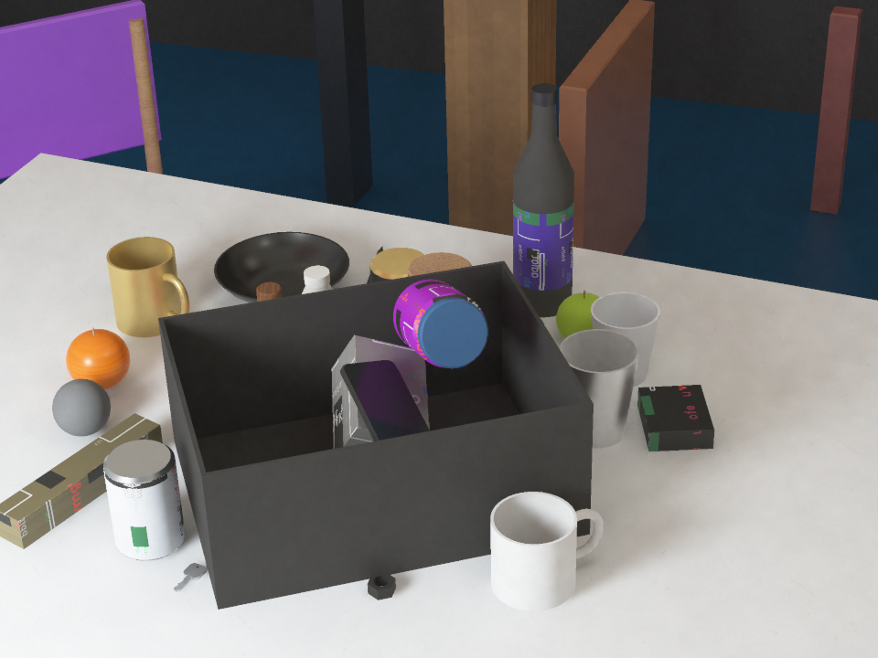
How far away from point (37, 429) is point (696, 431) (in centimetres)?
76.4

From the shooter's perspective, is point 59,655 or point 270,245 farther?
point 270,245

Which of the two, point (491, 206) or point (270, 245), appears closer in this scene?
point (270, 245)

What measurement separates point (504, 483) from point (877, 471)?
0.445m

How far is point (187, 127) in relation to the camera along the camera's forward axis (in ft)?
15.339

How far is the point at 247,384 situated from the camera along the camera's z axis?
6.565 feet

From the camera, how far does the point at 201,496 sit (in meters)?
1.733

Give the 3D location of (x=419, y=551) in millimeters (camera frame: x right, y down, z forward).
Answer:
(-20, 230, 1810)

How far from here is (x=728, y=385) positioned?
2.091 metres

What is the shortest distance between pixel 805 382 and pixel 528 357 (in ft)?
1.185

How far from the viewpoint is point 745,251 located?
405.1 cm

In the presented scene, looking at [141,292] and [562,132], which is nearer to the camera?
[141,292]

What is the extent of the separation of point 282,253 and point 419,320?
548 millimetres

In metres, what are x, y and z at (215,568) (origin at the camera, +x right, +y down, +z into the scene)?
(-0.223, 0.240, 1.749)

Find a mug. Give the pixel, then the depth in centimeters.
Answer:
[537, 565], 173.1 centimeters

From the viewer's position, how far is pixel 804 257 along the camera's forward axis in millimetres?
4023

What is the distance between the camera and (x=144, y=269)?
7.092ft

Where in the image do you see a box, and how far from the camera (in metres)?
(68,484), 1.895 metres

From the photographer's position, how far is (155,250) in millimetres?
2235
